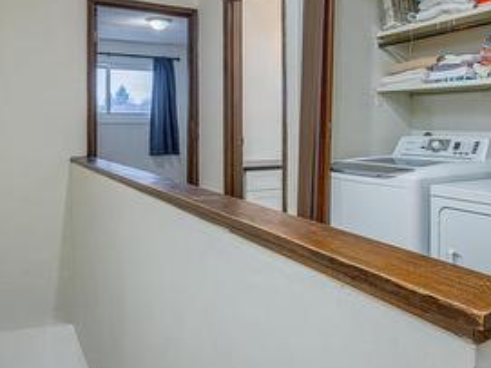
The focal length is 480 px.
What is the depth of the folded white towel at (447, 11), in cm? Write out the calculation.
Opposite edges: (415, 17), (472, 3)
Actual size ≈ 27.4 cm
Size in the image = √((472 − 415)² + (17 − 3)²) = 59 px
Distance from the camera = focal length × actual size / size in the image = 480 × 27.4 / 59 = 222.9 cm
